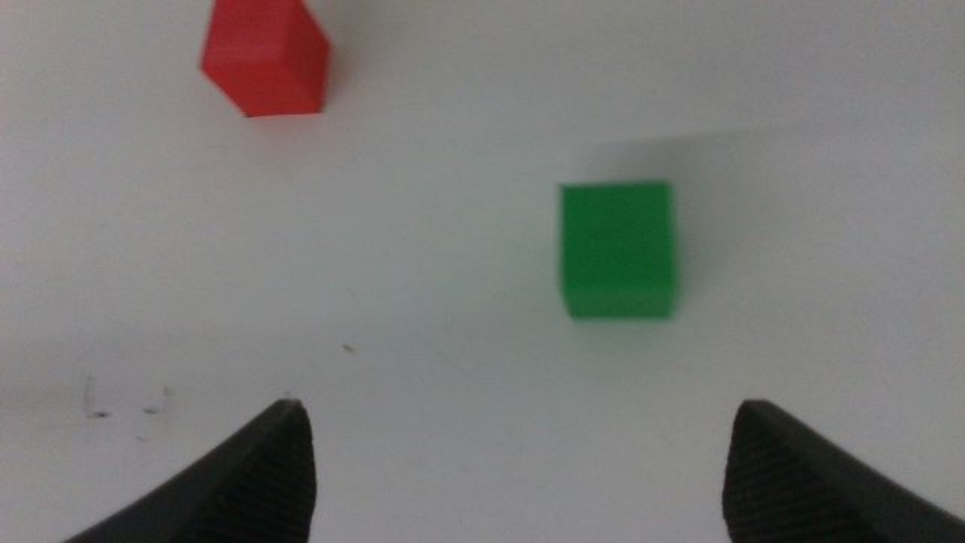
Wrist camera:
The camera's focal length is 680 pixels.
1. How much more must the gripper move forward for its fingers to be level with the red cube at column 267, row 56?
28.2 centimetres
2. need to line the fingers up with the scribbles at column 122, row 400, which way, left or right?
left
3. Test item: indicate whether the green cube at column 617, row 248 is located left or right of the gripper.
right
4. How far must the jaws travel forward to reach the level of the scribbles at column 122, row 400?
22.6 centimetres
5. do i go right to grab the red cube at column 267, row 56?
no
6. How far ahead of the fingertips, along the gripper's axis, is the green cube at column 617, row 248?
18.1 centimetres
